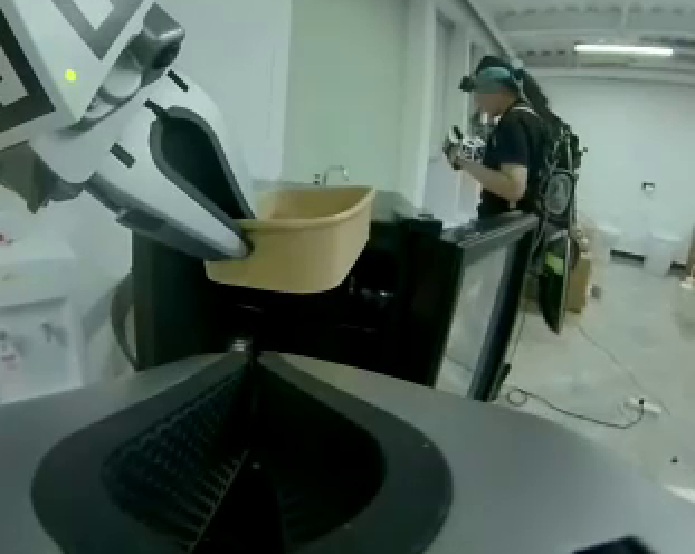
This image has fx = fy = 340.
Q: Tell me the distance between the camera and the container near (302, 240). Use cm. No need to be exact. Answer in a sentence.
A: The estimated depth of the container near (302, 240) from the camera is 19 centimetres.
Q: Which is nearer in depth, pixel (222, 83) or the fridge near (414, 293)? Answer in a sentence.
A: Of the fridge near (414, 293) and pixel (222, 83), the one nearer the lens is the fridge near (414, 293).
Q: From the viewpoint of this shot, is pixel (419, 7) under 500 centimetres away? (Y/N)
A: Y
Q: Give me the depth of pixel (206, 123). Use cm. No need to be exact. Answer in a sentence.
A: In this image, the depth of pixel (206, 123) is roughly 18 centimetres.
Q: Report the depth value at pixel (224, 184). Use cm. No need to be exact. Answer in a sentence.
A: Pixel (224, 184) appears at a camera distance of 20 centimetres.
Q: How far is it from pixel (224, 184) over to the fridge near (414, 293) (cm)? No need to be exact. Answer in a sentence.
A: Taking depth into account, pixel (224, 184) and the fridge near (414, 293) are 22 centimetres apart.
